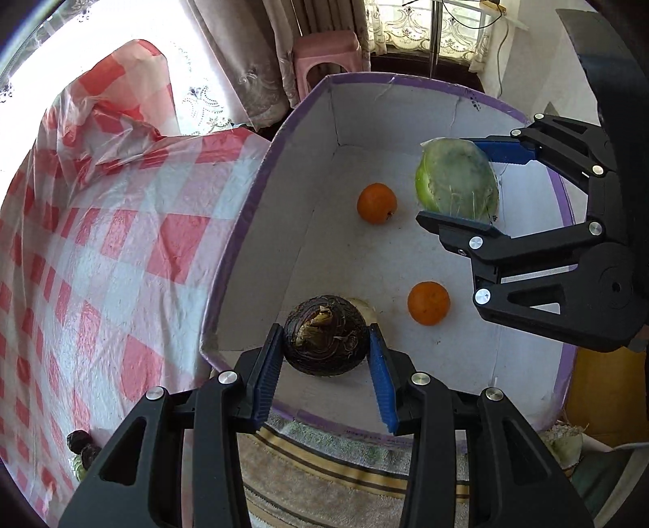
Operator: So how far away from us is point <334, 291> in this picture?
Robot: 25.8 cm
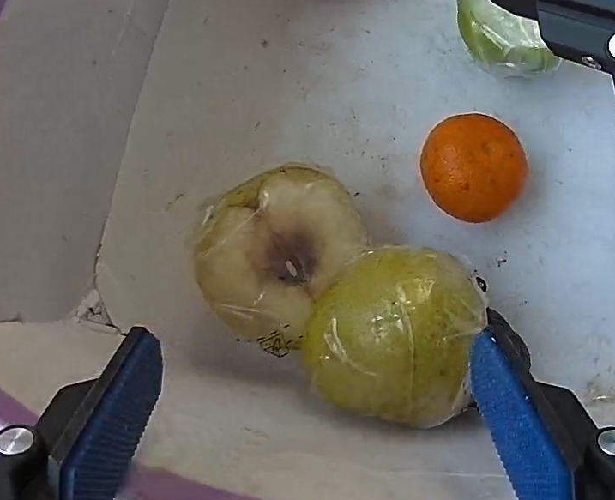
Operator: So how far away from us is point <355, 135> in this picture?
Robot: 21.6 cm
